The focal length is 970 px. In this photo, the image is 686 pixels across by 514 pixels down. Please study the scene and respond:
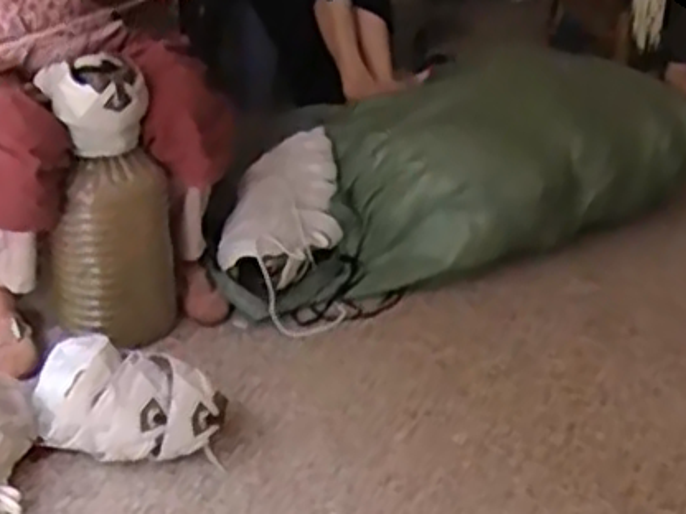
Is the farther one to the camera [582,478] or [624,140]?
[624,140]

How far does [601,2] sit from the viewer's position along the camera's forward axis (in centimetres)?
262.1

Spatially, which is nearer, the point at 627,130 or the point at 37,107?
the point at 37,107

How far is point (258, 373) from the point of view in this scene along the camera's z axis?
5.073ft

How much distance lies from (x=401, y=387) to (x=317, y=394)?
0.429 feet

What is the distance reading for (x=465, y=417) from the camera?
1.453m

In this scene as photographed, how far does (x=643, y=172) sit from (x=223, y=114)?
870 millimetres

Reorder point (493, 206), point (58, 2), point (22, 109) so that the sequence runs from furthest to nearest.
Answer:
1. point (493, 206)
2. point (58, 2)
3. point (22, 109)

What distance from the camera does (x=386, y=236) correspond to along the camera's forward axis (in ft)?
5.713

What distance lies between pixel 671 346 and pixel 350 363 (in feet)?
1.769

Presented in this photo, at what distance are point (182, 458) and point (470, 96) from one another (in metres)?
0.819

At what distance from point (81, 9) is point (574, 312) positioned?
3.206ft

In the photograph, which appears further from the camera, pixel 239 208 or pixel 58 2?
pixel 239 208

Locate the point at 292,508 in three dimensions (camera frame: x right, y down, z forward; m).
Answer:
(-0.066, 0.332, 1.279)

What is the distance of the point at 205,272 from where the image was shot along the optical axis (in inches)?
65.80

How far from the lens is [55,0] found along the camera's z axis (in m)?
1.533

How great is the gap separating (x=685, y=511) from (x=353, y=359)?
0.546 m

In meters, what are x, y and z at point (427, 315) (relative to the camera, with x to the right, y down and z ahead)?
(0.149, 0.103, 1.698)

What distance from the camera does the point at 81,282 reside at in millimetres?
1506

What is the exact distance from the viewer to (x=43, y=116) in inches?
53.44

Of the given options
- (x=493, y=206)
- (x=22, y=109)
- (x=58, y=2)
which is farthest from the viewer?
(x=493, y=206)

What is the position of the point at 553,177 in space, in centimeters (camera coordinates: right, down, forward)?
(38.8, -14.7, 178.7)

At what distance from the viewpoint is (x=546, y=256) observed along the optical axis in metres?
1.839
